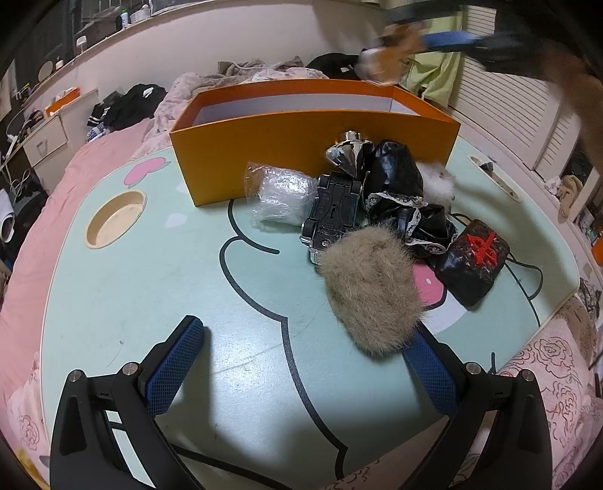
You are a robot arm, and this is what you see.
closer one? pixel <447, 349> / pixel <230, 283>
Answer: pixel <447, 349>
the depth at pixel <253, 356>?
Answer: 11.3 cm
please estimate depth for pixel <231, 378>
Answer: 10.5 cm
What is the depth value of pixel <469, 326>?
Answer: 11.9 cm
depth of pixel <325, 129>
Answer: 14.6 cm
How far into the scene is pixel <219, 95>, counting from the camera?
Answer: 20.8 cm
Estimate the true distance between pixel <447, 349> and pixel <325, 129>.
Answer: 15.1 cm
